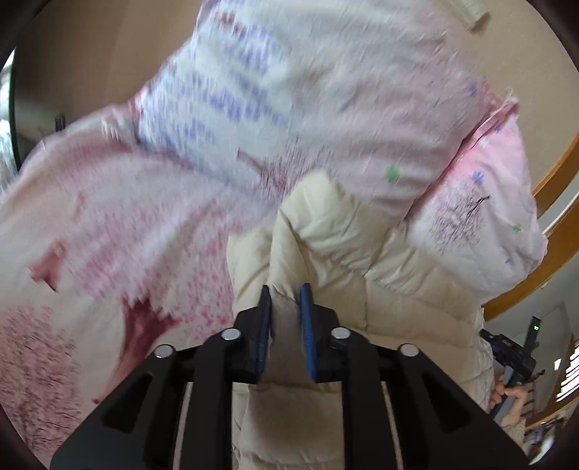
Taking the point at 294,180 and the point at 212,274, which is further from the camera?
the point at 294,180

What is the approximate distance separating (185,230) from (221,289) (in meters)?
0.061

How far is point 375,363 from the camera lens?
6.1 centimetres

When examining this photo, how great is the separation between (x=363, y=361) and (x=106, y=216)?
0.204 m

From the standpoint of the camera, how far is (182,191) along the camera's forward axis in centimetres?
20.3

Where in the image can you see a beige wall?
(91,54)

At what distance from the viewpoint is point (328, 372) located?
65mm

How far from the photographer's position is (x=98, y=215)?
137 millimetres

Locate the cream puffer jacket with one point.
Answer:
(362,253)

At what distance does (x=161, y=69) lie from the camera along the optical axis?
173 mm

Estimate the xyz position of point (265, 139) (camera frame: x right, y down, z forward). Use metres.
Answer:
(-0.022, -0.091, 0.194)

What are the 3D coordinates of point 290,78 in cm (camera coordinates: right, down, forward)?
(0.2, -14.4, 16.8)

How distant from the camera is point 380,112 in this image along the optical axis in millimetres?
190

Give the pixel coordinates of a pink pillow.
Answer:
[481, 217]

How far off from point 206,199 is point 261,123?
3.63 inches

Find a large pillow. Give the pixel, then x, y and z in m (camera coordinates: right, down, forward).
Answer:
(326, 90), at (0.035, -0.137, 0.176)

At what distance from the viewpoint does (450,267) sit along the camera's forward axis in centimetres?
32.8

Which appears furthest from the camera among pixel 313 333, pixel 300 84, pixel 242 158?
pixel 242 158

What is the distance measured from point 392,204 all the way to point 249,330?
237 millimetres

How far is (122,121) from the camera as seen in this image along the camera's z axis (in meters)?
0.185

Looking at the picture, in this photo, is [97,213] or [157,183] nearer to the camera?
[97,213]
